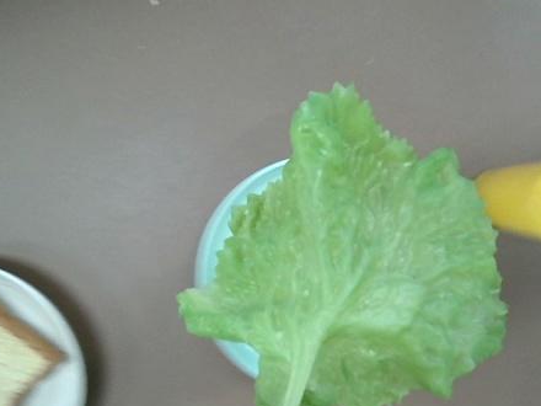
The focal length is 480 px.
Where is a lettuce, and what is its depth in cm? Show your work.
Position in the image: (357, 278)
Edge pixels: (232, 215), (472, 369)
Apparent size = sqrt((472 - 232)^2 + (369 - 215)^2) = 285 px
Real size: about 10.1 cm
Distance from the camera = focal length * real size / apparent size = 480 * 10.1 / 285 = 17.0 cm
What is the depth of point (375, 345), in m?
0.16
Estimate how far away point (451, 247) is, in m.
0.17
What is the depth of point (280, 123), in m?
0.39
